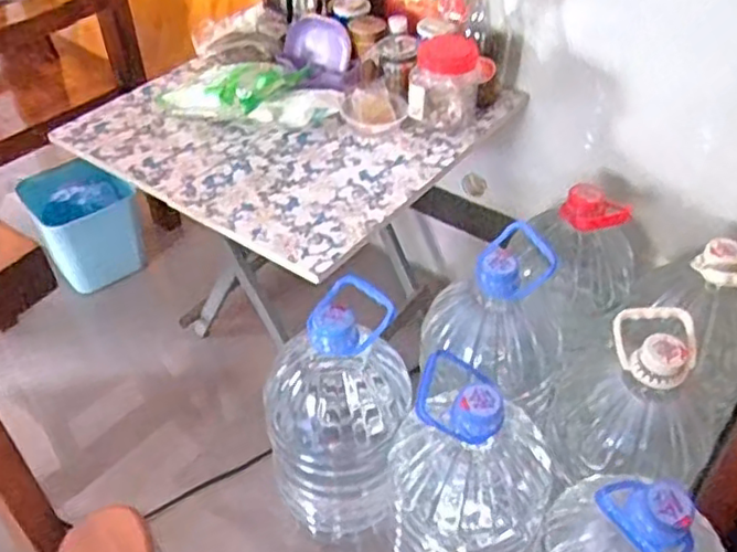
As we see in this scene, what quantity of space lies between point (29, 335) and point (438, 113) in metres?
1.154

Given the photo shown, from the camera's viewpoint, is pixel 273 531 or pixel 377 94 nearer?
pixel 377 94

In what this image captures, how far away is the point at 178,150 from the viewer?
118.1 cm

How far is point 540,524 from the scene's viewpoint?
0.945 metres

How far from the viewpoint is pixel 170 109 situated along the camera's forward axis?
123.7cm

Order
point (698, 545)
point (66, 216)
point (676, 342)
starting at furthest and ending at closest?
point (66, 216) → point (676, 342) → point (698, 545)

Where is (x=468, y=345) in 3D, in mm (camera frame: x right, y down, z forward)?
(155, 107, 1145)

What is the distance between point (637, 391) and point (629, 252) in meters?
0.350

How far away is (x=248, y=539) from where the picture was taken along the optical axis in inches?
64.99

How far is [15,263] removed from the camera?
2.502ft

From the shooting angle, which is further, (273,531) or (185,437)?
(273,531)

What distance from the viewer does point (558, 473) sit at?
3.448 ft

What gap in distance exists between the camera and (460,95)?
1.175 meters

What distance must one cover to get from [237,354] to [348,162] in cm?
72.1

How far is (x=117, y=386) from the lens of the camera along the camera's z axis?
1.871 meters

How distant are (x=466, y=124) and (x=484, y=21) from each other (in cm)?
16.9

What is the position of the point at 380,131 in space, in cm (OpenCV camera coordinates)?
(1.9, -23.4, 119.5)

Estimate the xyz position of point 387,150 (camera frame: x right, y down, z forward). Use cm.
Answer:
(3.1, -19.8, 116.3)

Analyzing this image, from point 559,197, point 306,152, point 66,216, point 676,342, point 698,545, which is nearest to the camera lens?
point 698,545

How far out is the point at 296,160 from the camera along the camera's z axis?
1158mm

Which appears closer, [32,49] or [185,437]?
[185,437]

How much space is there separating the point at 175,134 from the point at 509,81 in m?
0.579

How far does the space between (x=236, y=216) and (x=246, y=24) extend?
50.0 centimetres
